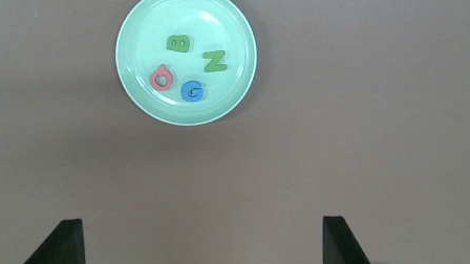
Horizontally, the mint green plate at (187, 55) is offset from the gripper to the left.
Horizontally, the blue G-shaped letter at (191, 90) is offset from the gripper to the left.
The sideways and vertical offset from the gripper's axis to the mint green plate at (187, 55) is 4.7 cm to the left and 4.2 cm up.
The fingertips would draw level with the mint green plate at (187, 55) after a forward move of 43.7 cm.
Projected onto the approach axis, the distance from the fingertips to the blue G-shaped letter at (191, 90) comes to 43.3 cm.
